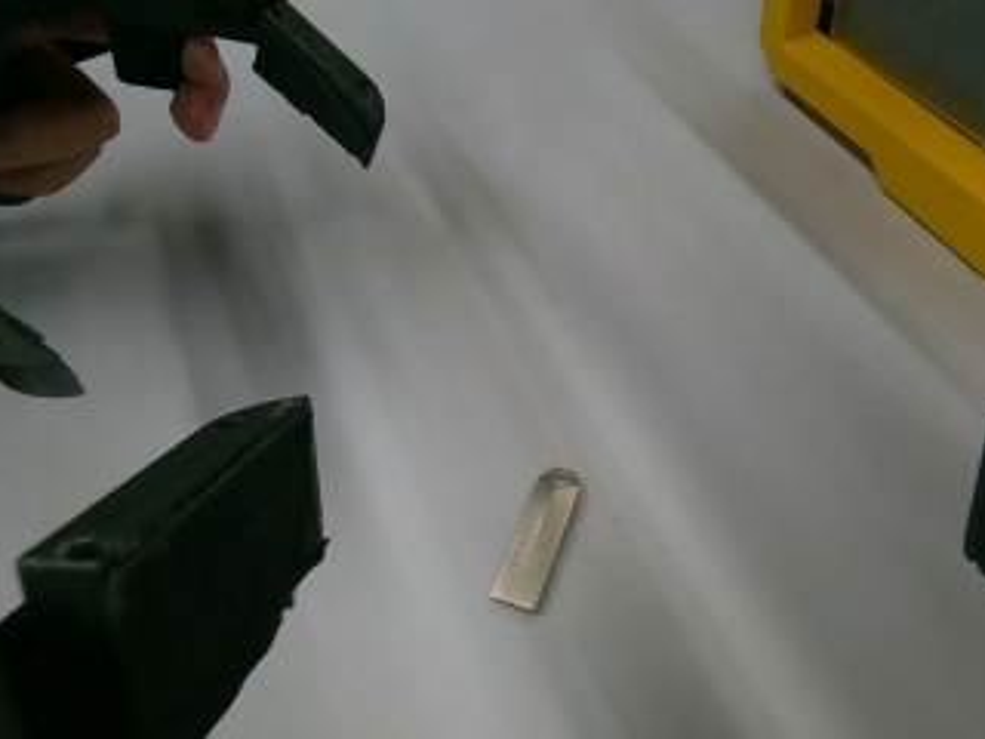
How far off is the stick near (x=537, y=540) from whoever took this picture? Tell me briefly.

The camera sees the stick near (x=537, y=540) at a depth of 17.8cm.

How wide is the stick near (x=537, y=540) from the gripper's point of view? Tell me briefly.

Side to side, the width of the stick near (x=537, y=540) is about 1.5cm.

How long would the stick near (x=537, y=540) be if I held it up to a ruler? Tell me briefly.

The longest visible dimension of the stick near (x=537, y=540) is 3.8cm.

